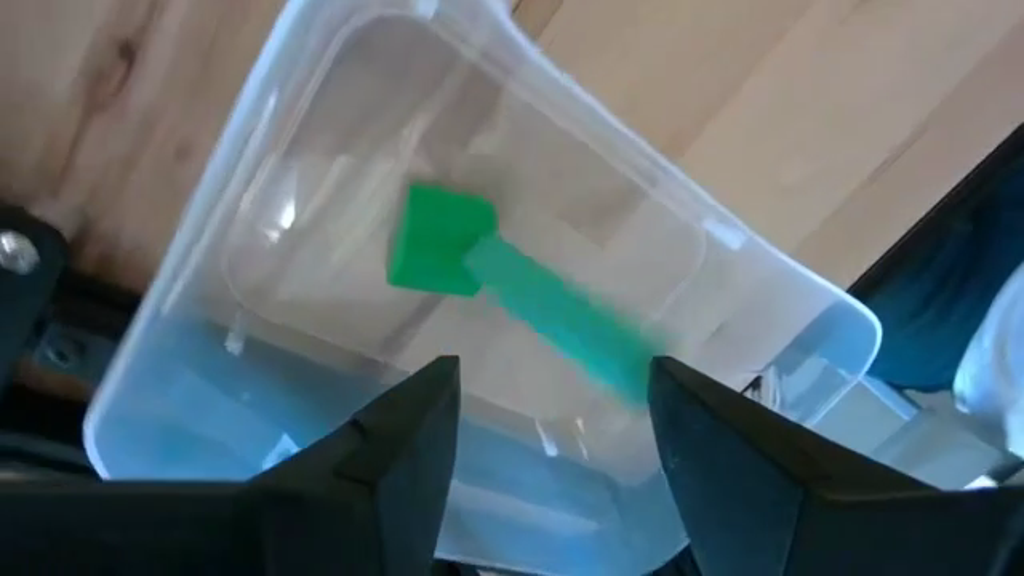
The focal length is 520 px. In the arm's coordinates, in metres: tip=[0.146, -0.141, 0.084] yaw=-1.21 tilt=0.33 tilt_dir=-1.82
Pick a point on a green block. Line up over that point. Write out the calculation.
Green block: at (450, 218)
Spot straight below the gripper: (477, 224)
Gap right in the picture ≈ -0.010 m
Gap up in the picture ≈ 0.003 m
Picture right, in the arm's axes = (cos(yaw), sin(yaw)) = (cos(-1.21), sin(-1.21)) = (0.353, -0.936)
Picture up, in the arm's axes = (-sin(yaw), cos(yaw)) = (0.936, 0.353)
Move = gap right * picture right + gap up * picture up = -0.010 * (0.353, -0.936) + 0.003 * (0.936, 0.353) = (-0.001, 0.010) m
Target = tip + move = (0.146, -0.141) + (-0.001, 0.010) = (0.145, -0.131) m
Distance to move = sqrt((-0.001)^2 + 0.010^2) = 0.010 m
Lined up before the move (within 0.02 m)? 0.010 < 0.02, so yes
